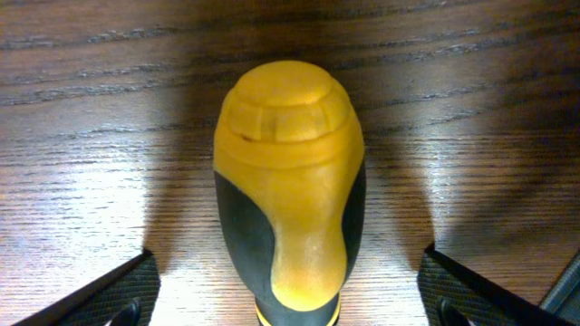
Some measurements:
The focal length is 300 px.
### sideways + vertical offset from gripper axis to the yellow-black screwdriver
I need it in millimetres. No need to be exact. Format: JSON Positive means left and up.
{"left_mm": -1, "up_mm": 53}

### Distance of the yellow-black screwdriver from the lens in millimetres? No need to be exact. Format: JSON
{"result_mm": 50}

